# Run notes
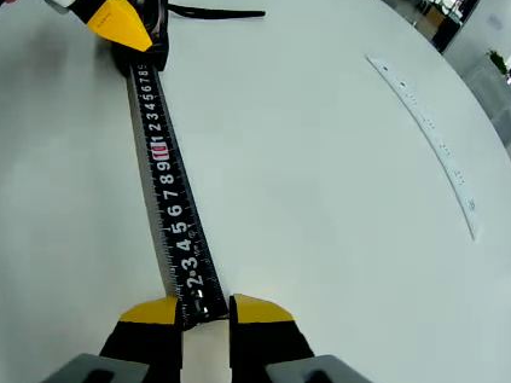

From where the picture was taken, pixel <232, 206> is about 156 millimeters away.
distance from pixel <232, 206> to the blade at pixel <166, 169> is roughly 46 millimeters
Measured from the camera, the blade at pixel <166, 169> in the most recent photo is 140 millimeters away.
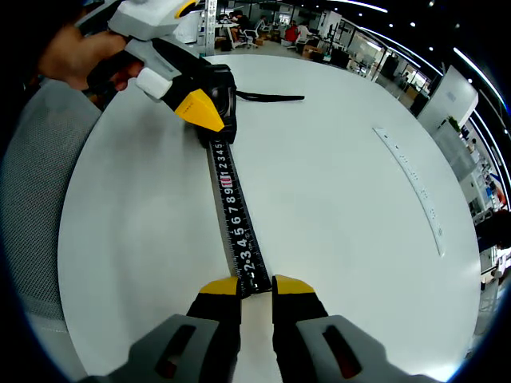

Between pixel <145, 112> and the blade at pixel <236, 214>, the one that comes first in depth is the blade at pixel <236, 214>.
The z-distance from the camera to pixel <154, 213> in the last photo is 141 millimeters.
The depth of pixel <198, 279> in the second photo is 121 millimeters.
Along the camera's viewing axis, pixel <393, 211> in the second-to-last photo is 198 millimeters out.
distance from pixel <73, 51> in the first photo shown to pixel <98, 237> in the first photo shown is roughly 194 millimeters
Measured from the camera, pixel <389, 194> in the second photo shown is 191 millimeters away.
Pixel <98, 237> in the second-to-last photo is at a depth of 123 millimeters.
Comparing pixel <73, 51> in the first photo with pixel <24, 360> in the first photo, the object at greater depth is pixel <73, 51> in the first photo.
